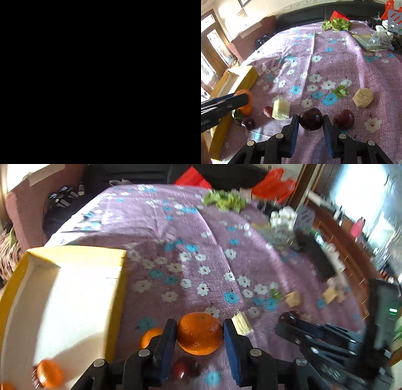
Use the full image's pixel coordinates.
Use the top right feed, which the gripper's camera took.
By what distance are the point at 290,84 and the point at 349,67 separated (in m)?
0.130

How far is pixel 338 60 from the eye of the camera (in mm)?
205

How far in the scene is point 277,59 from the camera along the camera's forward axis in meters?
0.303

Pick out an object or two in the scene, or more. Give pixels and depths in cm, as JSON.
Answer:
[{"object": "dark plum", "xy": [310, 121], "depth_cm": 10.0}]

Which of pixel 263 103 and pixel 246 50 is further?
pixel 246 50

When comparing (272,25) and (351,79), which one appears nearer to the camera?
(351,79)

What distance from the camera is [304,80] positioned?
7.96 inches

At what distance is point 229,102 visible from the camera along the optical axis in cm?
10.8

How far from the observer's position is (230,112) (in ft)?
0.638

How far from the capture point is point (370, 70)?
0.465ft

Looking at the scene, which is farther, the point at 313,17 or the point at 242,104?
the point at 313,17

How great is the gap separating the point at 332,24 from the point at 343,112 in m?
0.328

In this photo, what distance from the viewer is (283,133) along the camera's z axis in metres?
0.078

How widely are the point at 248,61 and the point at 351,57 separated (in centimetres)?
44.4

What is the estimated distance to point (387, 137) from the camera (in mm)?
72

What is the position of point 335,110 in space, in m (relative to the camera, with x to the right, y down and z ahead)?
(0.051, 0.042, 0.136)

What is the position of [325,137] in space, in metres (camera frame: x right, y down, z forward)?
(0.023, 0.054, 0.082)

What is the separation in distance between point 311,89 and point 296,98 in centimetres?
3.3
